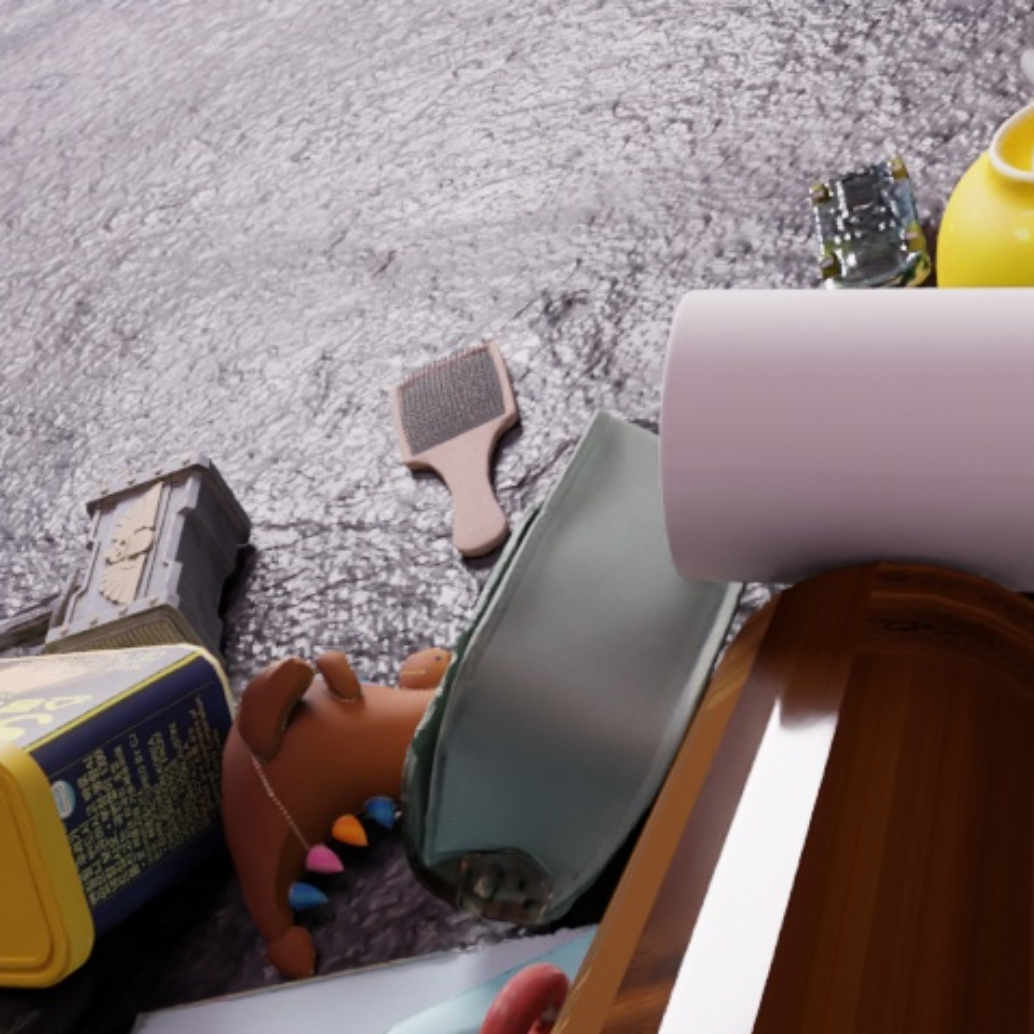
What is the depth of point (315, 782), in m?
0.578
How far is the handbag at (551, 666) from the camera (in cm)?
56.5
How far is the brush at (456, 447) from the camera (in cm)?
76.2
